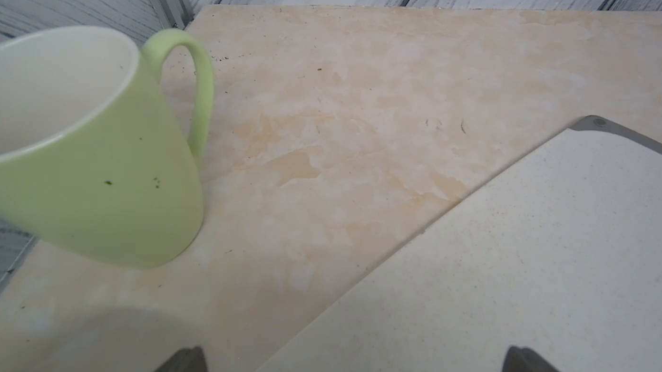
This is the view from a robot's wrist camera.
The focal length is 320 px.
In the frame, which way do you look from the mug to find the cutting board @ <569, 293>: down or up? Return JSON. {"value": "down"}
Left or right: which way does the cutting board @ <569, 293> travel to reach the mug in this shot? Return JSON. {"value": "left"}
